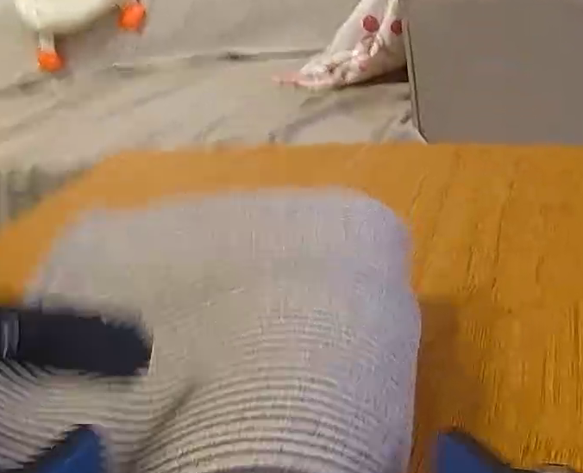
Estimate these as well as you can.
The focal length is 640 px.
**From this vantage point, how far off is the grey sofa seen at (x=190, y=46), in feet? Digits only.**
5.0

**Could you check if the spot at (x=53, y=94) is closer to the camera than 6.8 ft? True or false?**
True

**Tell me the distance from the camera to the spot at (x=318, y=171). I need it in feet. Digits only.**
1.7

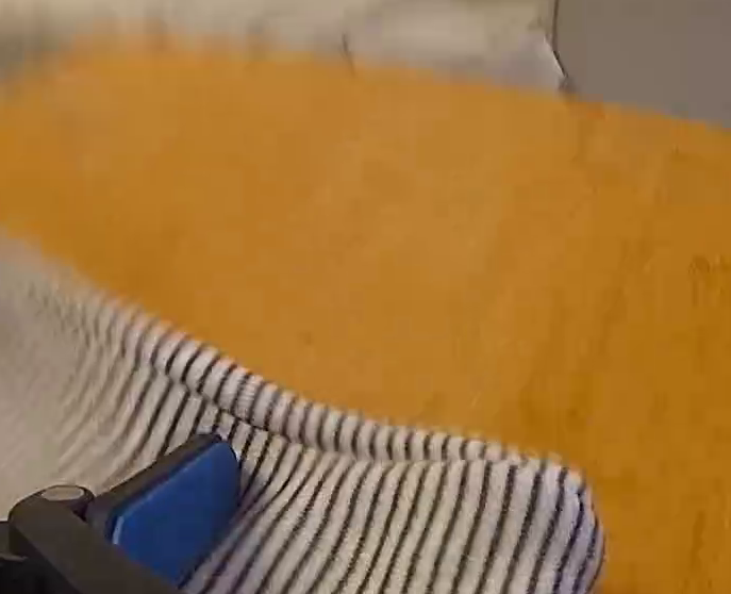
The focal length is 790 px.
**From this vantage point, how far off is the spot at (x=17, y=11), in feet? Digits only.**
3.0

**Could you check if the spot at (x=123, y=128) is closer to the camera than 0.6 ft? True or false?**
False

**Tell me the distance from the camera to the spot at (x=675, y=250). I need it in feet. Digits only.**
1.0

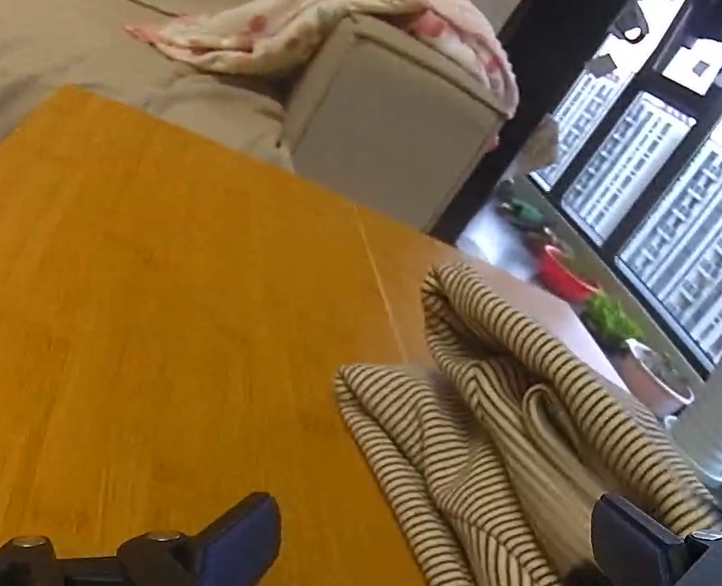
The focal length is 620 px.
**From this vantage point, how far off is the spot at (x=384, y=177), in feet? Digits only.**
2.7

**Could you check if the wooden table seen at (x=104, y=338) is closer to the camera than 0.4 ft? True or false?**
False

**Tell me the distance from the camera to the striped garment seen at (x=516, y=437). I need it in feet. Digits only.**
0.7

